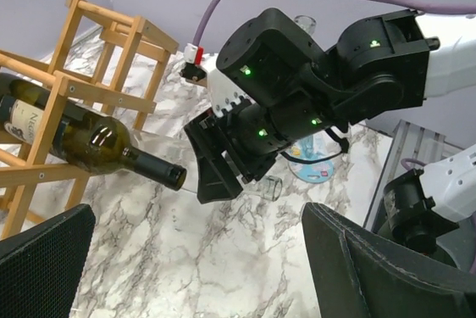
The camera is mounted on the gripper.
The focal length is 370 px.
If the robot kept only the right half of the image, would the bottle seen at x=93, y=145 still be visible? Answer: no
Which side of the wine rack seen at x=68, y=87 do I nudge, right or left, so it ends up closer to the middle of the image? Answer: left
